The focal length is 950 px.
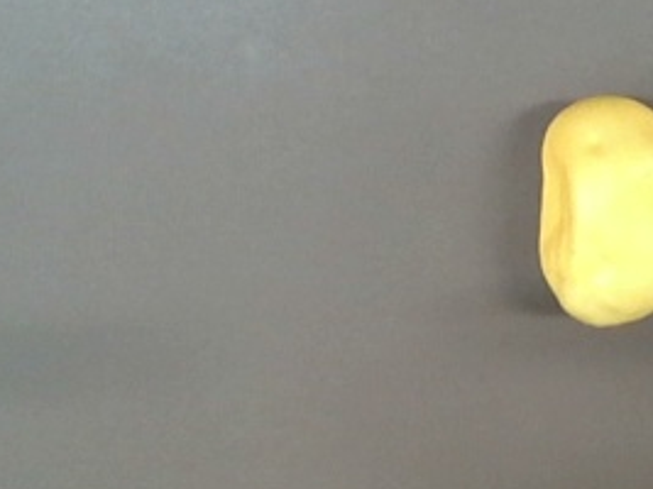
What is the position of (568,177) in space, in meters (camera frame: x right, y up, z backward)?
(0.096, 0.027, -0.366)

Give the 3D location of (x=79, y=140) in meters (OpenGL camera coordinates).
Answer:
(-0.107, 0.046, -0.441)

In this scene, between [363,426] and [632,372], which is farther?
[363,426]

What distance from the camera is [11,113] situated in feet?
1.46

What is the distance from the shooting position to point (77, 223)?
0.45 metres

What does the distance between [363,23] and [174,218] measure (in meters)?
0.12

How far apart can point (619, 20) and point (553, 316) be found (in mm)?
133

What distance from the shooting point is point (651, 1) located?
380 mm

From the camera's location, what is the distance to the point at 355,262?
43.0 centimetres

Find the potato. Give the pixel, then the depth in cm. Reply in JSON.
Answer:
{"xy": [612, 209], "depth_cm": 35.7}

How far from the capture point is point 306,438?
45.6 cm

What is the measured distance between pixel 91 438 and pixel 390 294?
164mm

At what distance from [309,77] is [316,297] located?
0.10 meters

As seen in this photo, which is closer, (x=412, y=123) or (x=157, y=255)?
(x=412, y=123)

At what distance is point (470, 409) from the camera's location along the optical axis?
43.7cm

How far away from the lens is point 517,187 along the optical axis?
0.41 m

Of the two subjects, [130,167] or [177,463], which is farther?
[177,463]

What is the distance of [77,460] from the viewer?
48.0 centimetres
